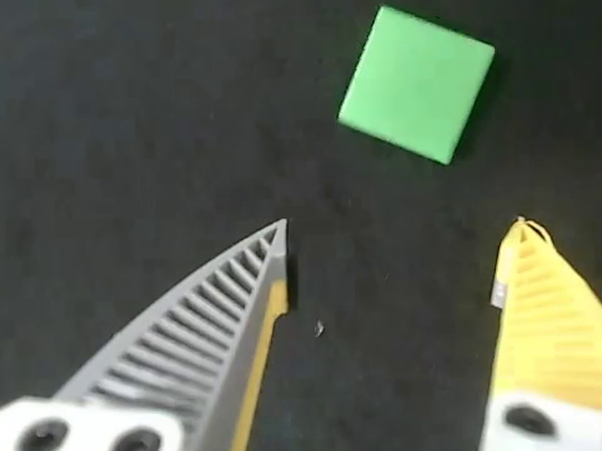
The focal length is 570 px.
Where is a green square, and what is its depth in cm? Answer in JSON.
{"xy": [419, 84], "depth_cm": 16.0}
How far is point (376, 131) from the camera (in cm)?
16.4
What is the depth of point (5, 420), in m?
0.071
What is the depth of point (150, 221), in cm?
19.1
